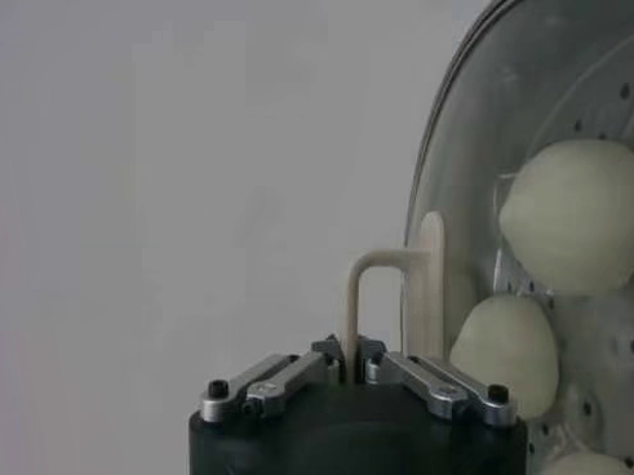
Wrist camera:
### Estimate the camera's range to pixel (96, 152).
0.495 m

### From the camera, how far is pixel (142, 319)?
0.492 m

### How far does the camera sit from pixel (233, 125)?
0.498 m

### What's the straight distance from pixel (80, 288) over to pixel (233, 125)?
0.255 m

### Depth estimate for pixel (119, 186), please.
0.495 m

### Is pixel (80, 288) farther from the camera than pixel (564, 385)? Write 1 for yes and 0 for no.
1

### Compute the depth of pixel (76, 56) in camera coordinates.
0.496 m

